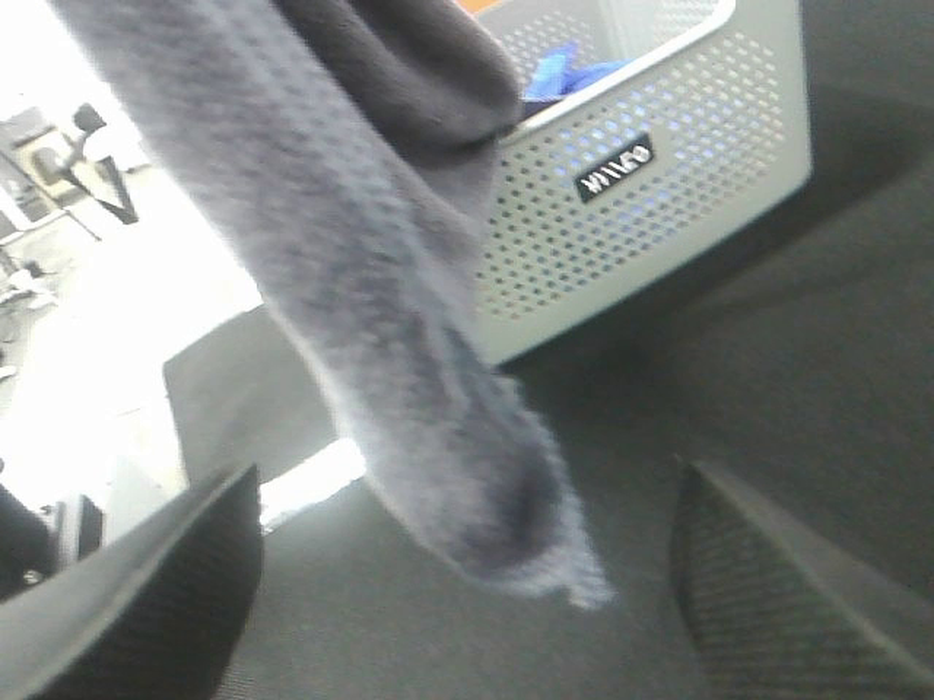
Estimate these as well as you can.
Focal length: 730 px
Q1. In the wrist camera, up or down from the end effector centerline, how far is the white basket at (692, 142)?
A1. 1.3 centimetres up.

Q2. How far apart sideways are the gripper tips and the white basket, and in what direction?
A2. 15.5 centimetres right.

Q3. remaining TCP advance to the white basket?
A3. Around 38.4 centimetres.

